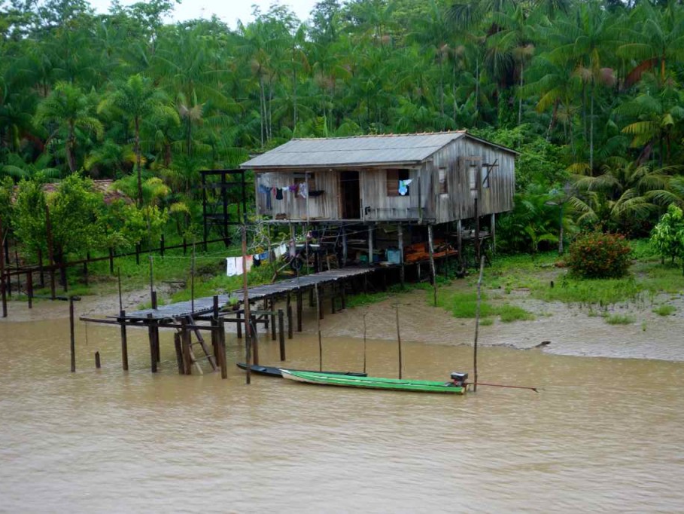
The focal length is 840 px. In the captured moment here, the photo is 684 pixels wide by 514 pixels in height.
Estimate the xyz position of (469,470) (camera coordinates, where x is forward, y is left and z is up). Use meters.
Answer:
(14.20, -2.16, -3.63)

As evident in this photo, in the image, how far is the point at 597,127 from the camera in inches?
1503

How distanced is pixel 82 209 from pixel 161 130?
8211mm

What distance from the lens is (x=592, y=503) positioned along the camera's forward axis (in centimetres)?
1281

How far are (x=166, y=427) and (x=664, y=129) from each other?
2469 cm

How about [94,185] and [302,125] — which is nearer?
[94,185]

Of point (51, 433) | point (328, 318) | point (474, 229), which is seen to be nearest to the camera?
point (51, 433)

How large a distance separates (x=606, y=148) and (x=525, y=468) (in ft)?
82.4

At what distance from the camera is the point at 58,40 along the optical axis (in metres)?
44.2

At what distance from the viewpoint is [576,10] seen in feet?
117

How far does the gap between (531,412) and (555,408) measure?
61cm

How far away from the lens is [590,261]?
2546cm

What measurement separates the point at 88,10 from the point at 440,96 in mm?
26274

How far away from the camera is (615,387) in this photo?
18210 millimetres

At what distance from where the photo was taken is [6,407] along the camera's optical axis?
18.6 meters

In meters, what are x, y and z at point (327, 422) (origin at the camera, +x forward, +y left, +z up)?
(16.81, 0.29, -3.32)

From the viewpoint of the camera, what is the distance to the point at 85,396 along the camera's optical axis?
19.2 m

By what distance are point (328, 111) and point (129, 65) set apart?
1114 cm

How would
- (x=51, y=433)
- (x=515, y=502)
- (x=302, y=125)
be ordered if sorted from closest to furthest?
(x=515, y=502), (x=51, y=433), (x=302, y=125)

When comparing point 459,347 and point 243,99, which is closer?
point 459,347

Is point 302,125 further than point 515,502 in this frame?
Yes

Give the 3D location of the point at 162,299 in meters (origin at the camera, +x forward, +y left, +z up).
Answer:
(28.64, 6.13, -1.45)

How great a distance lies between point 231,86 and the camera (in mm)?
46199
